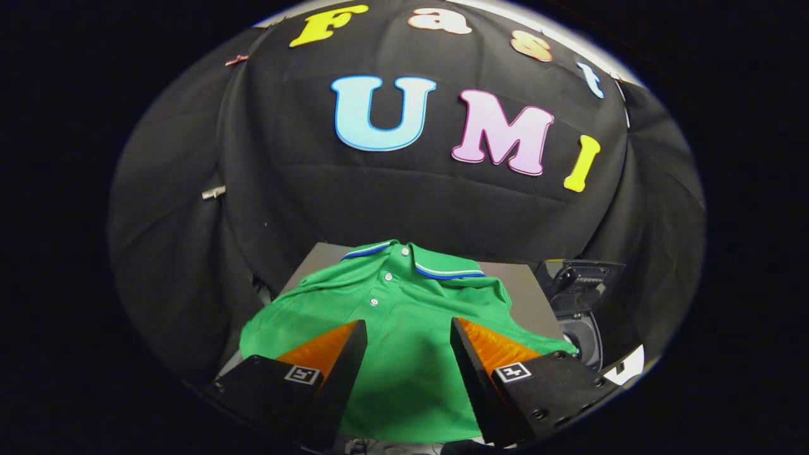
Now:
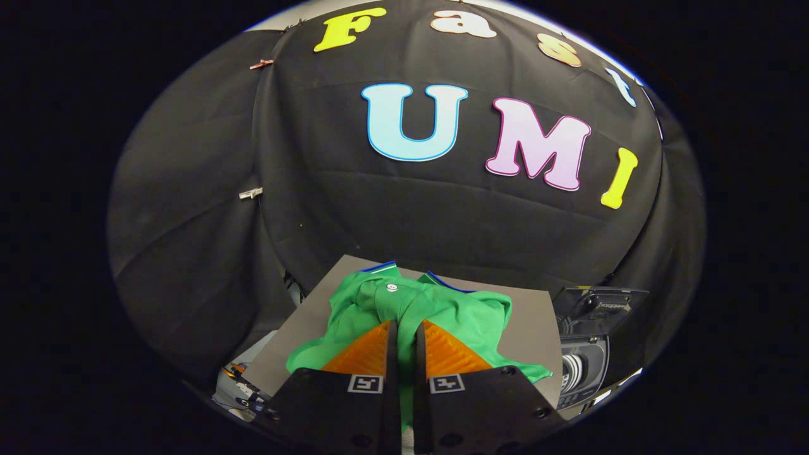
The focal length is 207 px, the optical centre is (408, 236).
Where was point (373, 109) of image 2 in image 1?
[342, 100]
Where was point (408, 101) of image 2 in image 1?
[377, 92]
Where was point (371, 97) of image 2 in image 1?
[340, 89]
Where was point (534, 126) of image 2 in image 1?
[499, 115]
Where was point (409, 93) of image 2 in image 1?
[378, 85]
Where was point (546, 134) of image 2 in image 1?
[510, 123]
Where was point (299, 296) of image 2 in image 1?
[269, 298]
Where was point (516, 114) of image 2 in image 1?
[481, 105]
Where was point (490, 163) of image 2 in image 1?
[456, 151]
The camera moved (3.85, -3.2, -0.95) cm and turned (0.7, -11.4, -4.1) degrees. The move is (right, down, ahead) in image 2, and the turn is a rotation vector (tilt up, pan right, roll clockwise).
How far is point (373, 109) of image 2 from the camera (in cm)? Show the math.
Same point in image 1: (342, 100)
Lens distortion: too large to triangulate
Depth by eye ≈ 54.6 cm
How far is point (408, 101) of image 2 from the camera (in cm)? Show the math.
Same point in image 1: (377, 92)
Lens distortion: too large to triangulate
Depth by eye ≈ 52.0 cm
